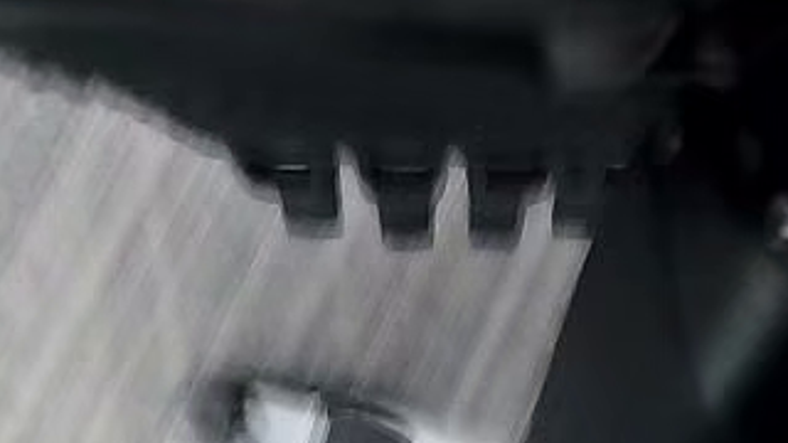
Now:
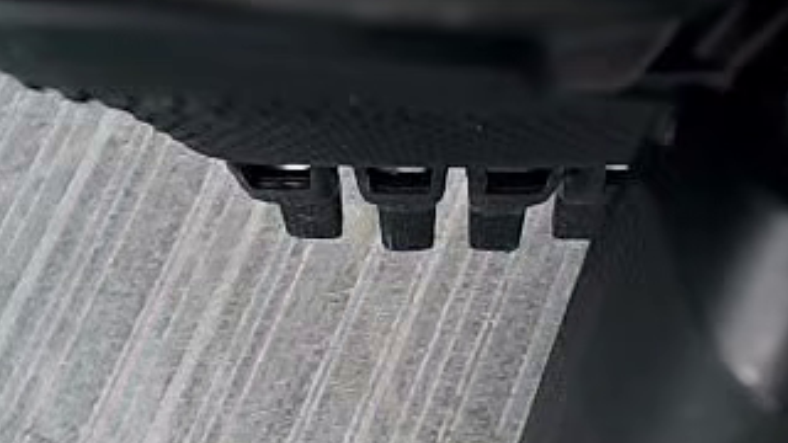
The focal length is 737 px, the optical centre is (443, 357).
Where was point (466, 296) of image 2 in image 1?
hidden
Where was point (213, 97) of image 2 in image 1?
on the gripper
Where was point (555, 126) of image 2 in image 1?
on the gripper
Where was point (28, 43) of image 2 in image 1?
on the gripper
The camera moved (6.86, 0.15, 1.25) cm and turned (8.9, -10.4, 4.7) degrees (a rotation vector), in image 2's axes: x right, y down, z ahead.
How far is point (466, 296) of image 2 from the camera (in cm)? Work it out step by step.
In image 1: hidden, so can't triangulate
Estimated depth ≈ 65.1 cm
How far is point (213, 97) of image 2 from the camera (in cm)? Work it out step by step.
In image 1: it moves with the camera, so can't triangulate
Estimated depth ≈ 6.6 cm
